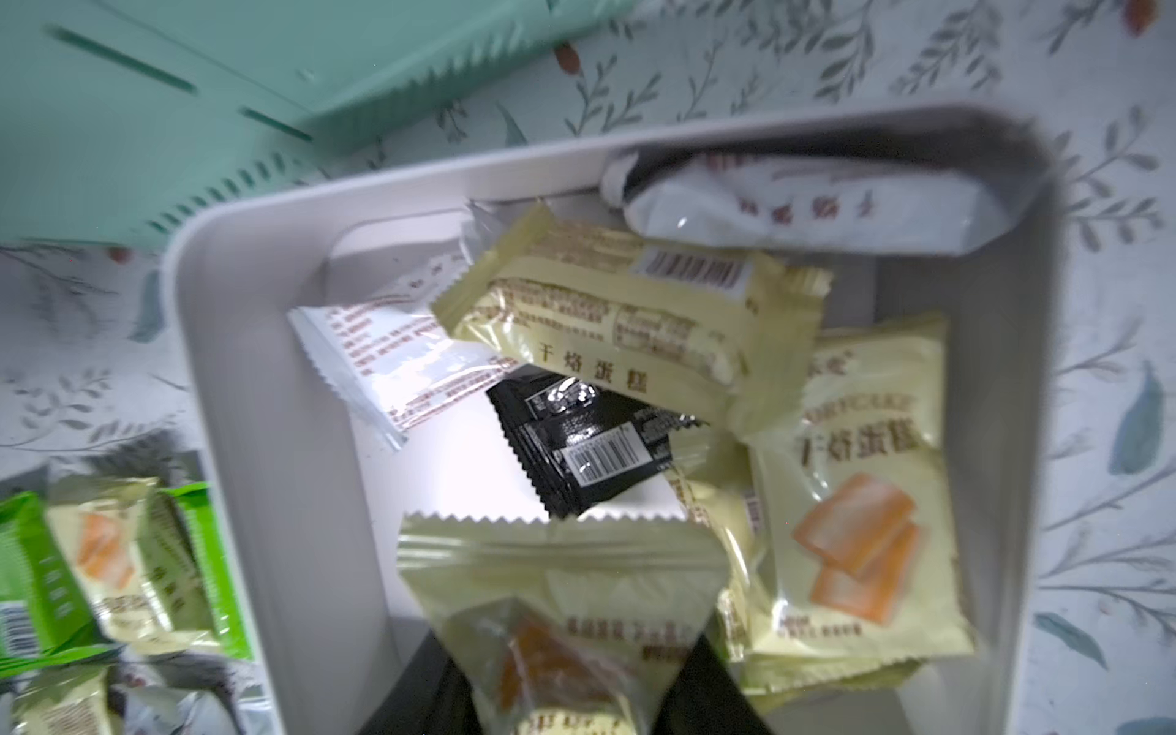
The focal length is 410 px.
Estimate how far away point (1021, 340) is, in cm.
8.4
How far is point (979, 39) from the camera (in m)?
0.119
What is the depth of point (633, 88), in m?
0.132
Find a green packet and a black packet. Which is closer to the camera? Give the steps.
Green packet: at (193, 501), depth ≈ 16.4 cm
Black packet: at (590, 440), depth ≈ 13.1 cm
Depths: 13.1 < 16.4
Answer: black packet
